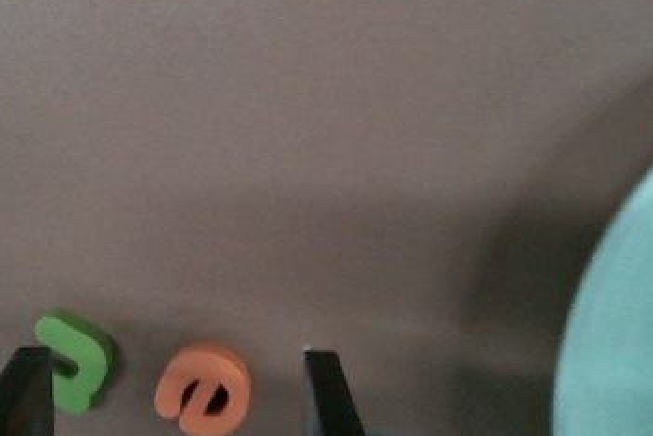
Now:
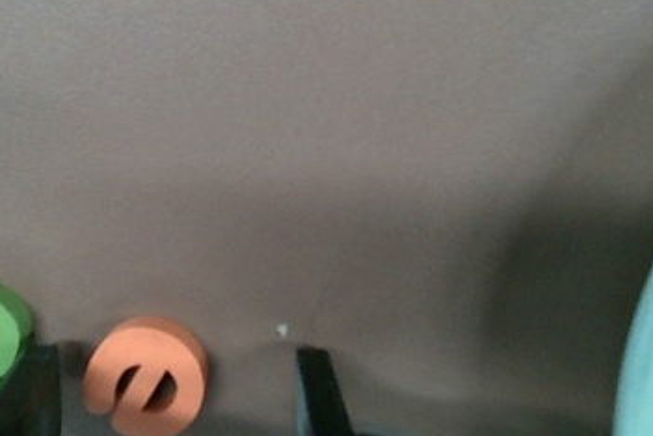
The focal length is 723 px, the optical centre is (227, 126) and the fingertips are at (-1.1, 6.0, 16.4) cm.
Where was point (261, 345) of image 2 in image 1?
[291, 357]
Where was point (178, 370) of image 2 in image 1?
[228, 382]
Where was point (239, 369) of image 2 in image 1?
[275, 378]
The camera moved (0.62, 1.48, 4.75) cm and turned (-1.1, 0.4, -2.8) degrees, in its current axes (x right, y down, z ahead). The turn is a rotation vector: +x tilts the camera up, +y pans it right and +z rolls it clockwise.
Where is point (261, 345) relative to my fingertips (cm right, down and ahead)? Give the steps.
In image 1: (291, 357)
Lens distortion: small
Corrected for the turn = (291, 357) rotated by (1.1, -0.4, 2.8) degrees = (275, 344)
Parallax in x = 275 - 261 = 14 px
Pixels from centre = 275 - 227 = 48 px
Depth = (focal length * move right - pixels from centre * move ahead) / parallax = (723 * 0.62 - 48 * 4.75) / 14 = (448.26 - 228) / 14 = 220.26 / 14 = 15.7 cm
Right of the camera = (x - centre x) * depth / focal length = (261 - 227) * 15.7 / 723 = 0.7 cm
Down from the camera = (y - centre y) * depth / focal length = (345 - 126) * 15.7 / 723 = 4.8 cm
Offset = (right, down, depth) - fingertips = (0.7, 4.8, 15.7) - (-1.1, 6.0, 16.4) = (1.8, -1.2, -0.7) cm
Between the fingers? maybe
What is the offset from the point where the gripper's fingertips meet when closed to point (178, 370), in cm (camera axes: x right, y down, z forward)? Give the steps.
In image 1: (228, 382)
Lens distortion: small
Corrected for the turn = (228, 382) rotated by (1.1, -0.4, 2.8) degrees = (211, 366)
Parallax in x = 211 - 178 = 33 px
Pixels from centre = 211 - 227 = -16 px
Depth = (focal length * move right - pixels from centre * move ahead) / parallax = (723 * 0.62 - (-16) * 4.75) / 33 = (448.26 - (-76)) / 33 = 524.26 / 33 = 15.9 cm
Right of the camera = (x - centre x) * depth / focal length = (178 - 227) * 15.9 / 723 = -1.1 cm
Down from the camera = (y - centre y) * depth / focal length = (370 - 126) * 15.9 / 723 = 5.4 cm
Offset = (right, down, depth) - fingertips = (-1.1, 5.4, 15.9) - (-1.1, 6.0, 16.4) = (0.0, -0.6, -0.5) cm
Between the fingers? yes
